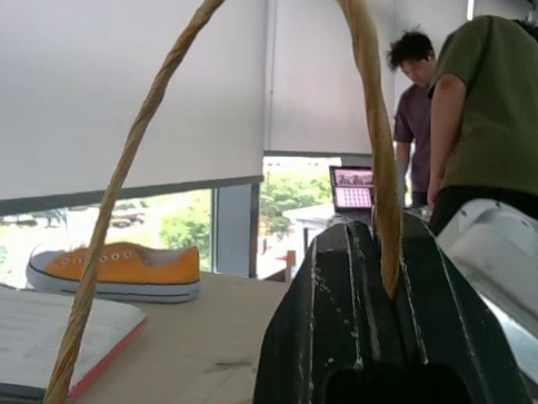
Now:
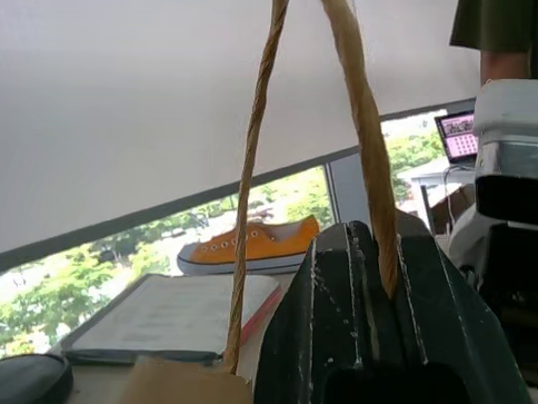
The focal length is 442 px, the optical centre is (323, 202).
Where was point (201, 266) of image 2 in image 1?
[59, 281]
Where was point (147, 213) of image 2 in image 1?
[0, 206]
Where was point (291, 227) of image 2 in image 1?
[169, 254]
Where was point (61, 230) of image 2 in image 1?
out of view
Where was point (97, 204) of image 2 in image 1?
out of view
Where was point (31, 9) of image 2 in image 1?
out of view
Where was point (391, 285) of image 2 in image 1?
on the gripper
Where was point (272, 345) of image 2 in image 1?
on the gripper
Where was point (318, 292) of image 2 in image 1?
on the gripper
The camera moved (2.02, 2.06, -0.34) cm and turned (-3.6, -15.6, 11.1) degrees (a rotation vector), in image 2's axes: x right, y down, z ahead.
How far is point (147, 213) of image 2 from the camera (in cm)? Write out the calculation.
Match in image 1: (0, 206)
Lens distortion: too large to triangulate
Depth ≈ 81.8 cm
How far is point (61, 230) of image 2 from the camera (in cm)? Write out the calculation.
Match in image 1: out of view, so can't triangulate
Depth ≈ 69.6 cm
